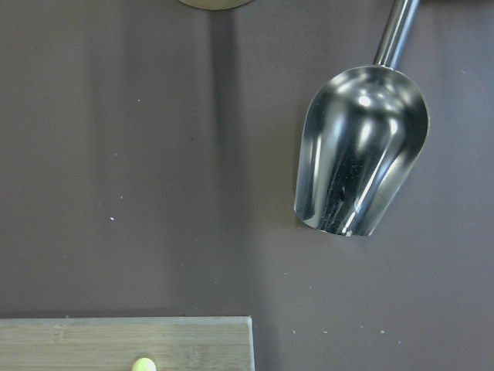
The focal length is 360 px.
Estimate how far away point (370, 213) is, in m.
0.306
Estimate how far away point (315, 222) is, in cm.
32.4
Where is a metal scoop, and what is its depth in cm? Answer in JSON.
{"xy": [366, 129], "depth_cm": 30.0}
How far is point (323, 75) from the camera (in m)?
0.332
